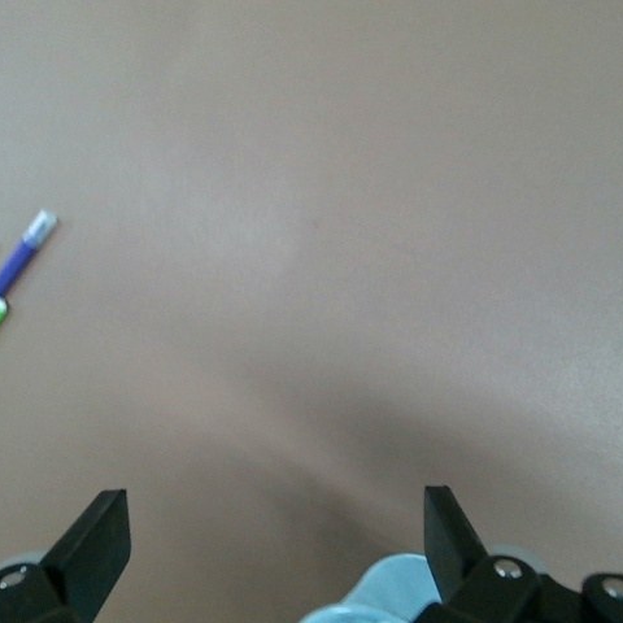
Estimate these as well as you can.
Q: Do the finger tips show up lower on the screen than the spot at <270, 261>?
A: yep
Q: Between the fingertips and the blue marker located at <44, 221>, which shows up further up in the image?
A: the blue marker located at <44, 221>
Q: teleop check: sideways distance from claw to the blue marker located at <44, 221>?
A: 9.6 inches left
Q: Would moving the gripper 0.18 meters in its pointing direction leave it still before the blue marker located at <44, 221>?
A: yep
